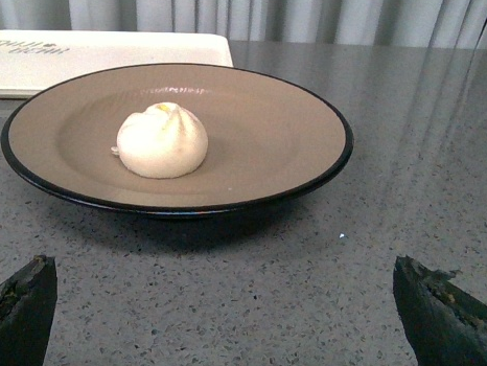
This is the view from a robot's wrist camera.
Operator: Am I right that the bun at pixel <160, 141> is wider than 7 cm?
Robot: No
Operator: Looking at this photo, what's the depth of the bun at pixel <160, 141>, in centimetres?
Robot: 24.7
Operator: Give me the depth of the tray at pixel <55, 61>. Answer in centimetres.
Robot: 56.7
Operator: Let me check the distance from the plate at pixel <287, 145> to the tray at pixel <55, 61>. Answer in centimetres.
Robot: 39.8
